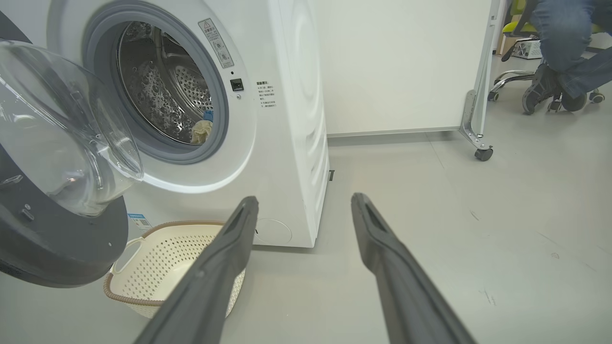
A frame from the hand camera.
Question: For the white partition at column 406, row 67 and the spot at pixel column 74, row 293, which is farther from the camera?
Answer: the white partition at column 406, row 67

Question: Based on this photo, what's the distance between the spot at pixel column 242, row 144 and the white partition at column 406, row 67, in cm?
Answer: 76.6cm

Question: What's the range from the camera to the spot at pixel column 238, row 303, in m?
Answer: 0.554m

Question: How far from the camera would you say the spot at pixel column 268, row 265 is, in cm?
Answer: 63.9cm

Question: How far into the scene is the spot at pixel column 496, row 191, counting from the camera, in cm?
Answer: 74.3cm

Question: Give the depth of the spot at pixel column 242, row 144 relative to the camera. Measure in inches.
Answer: 19.8in

